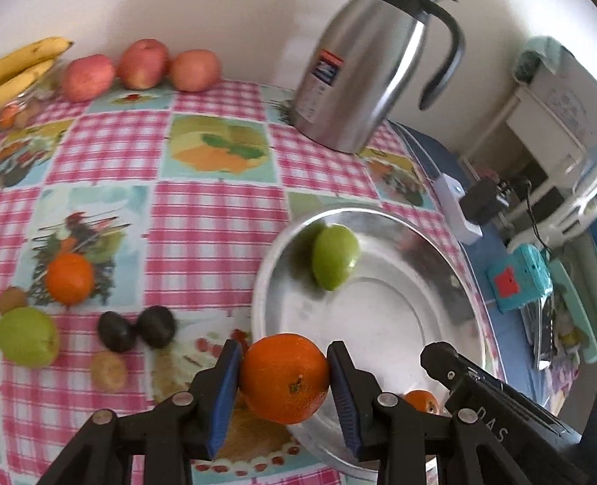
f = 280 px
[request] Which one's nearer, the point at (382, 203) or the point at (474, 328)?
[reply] point at (474, 328)
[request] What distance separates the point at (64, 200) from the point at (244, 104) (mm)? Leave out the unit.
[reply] 265
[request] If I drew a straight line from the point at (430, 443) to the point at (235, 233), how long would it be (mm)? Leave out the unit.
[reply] 201
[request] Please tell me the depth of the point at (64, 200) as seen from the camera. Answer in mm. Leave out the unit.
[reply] 177
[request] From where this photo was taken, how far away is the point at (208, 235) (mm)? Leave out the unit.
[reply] 213
